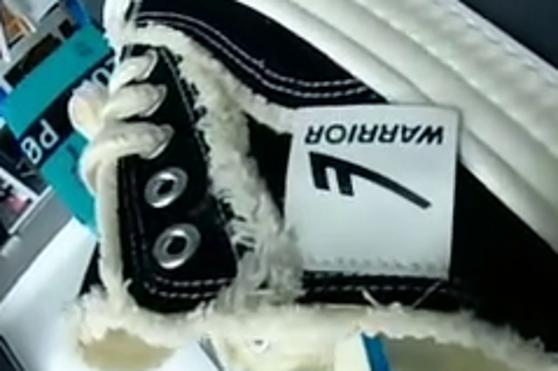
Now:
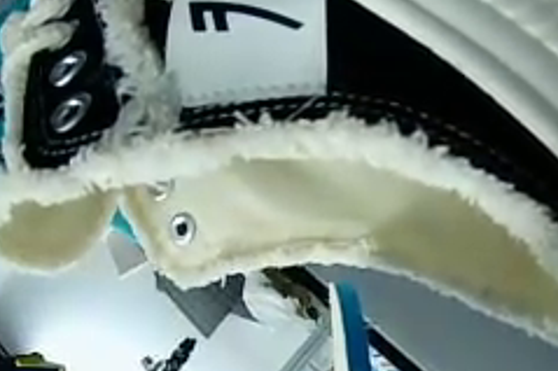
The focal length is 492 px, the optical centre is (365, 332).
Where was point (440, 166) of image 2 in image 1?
[549, 367]
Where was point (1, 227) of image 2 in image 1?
[90, 342]
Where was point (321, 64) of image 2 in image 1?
[445, 247]
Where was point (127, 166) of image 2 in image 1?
[248, 328]
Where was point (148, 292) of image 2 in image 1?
hidden
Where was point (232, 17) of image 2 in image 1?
[357, 181]
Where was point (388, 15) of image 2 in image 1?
[511, 201]
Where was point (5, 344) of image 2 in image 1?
[24, 364]
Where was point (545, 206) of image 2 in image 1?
out of view
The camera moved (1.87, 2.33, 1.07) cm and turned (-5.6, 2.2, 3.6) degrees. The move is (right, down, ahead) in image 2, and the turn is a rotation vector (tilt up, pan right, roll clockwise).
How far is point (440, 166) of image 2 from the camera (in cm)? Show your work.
Same point in image 1: (549, 367)
Lens distortion: too large to triangulate
Estimated depth ≈ 7.8 cm
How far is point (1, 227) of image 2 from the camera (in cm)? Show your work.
Same point in image 1: (90, 342)
Lens distortion: too large to triangulate
Estimated depth ≈ 9.8 cm
